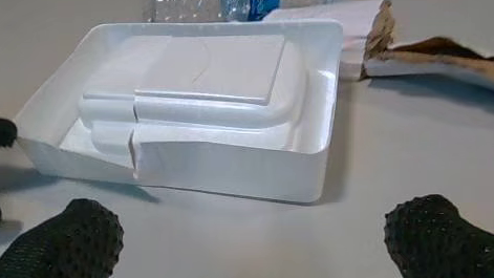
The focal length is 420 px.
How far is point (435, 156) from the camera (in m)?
0.187
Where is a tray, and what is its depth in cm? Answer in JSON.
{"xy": [205, 103], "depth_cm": 18.7}
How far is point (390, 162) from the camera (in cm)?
18.7
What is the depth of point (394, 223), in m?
0.097
